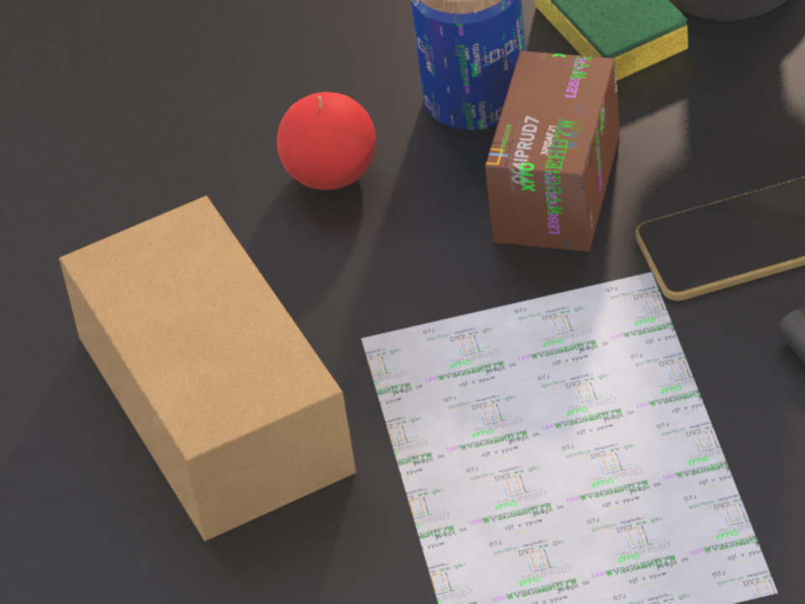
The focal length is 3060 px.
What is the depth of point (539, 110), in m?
2.168
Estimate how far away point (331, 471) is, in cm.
204.2
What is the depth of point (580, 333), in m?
2.122
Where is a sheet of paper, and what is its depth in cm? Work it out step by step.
Location: (564, 455)
Edges: (411, 511), (710, 424)
Apparent size = √((710 − 411)² + (511 − 424)²) = 311 px
True size ≈ 21.0 cm
Depth = focal length × true size ÷ apparent size = 3060 × 21.0 ÷ 311 = 206.6 cm
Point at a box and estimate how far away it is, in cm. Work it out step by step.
Location: (553, 151)
Edges: (542, 247), (562, 55)
Apparent size = √((562 − 542)² + (247 − 55)²) = 193 px
True size ≈ 14.1 cm
Depth = focal length × true size ÷ apparent size = 3060 × 14.1 ÷ 193 = 223.6 cm
